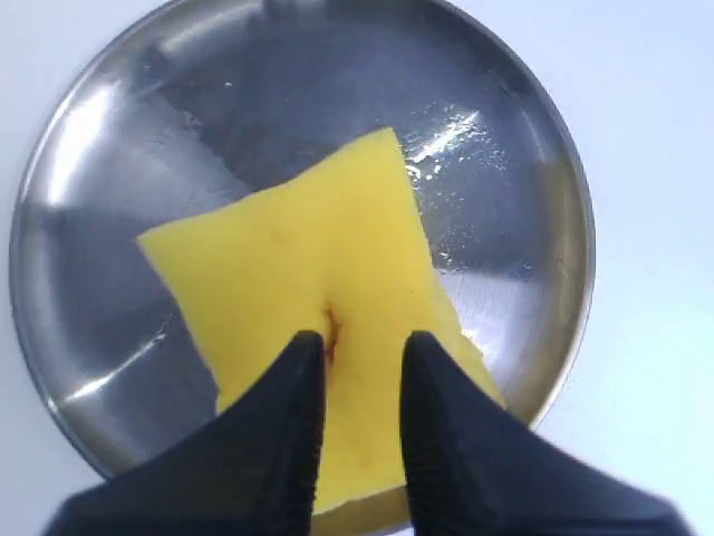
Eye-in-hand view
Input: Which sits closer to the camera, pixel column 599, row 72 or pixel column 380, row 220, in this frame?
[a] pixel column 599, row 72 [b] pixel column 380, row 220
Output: [b]
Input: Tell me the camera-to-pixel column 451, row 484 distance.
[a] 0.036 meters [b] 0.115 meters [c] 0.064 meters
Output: [c]
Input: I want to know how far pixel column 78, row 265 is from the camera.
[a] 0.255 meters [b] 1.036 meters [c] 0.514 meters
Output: [a]
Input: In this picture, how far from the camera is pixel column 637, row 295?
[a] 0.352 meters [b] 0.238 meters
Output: [b]
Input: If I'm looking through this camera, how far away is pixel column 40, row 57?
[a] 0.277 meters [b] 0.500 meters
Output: [a]
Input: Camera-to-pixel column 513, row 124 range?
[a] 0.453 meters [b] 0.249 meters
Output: [b]
